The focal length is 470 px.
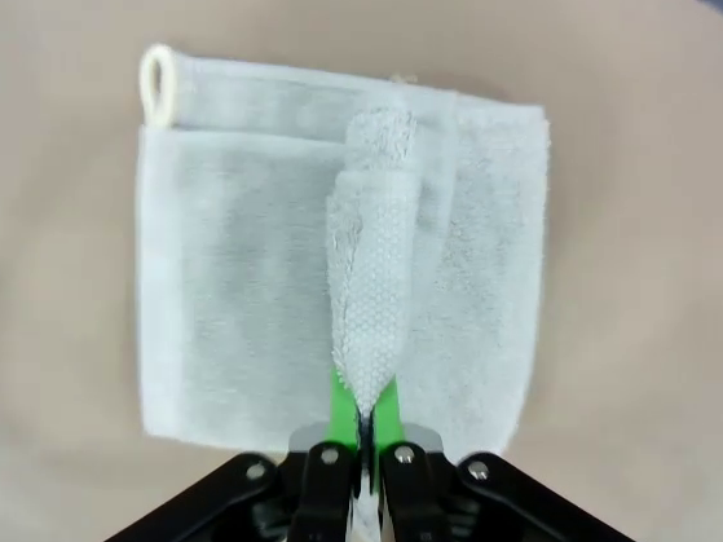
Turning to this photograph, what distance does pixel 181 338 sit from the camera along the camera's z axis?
218 millimetres

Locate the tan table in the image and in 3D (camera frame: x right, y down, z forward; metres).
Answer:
[42, 466], at (-0.200, 0.124, 0.228)

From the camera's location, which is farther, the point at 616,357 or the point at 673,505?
the point at 673,505

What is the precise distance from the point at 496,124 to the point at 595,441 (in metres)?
0.225

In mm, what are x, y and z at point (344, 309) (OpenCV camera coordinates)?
(-5, 11, 133)

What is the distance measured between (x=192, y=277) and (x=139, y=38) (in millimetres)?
116

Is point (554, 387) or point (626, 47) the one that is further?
point (554, 387)

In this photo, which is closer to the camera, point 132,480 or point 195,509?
point 195,509

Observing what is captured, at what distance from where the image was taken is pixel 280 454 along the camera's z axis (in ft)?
0.794

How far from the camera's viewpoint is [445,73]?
0.203 m

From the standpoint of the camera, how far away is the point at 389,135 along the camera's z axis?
13.1 cm

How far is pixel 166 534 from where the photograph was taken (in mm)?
76

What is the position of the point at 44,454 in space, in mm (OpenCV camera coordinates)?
(-194, 114, 226)

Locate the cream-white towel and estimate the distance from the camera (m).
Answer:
(246, 283), 0.216 m

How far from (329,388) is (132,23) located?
204 millimetres

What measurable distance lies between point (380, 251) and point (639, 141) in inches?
7.61

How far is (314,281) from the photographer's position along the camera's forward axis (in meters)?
0.220

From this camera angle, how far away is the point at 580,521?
0.076m

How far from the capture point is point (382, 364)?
0.424 ft
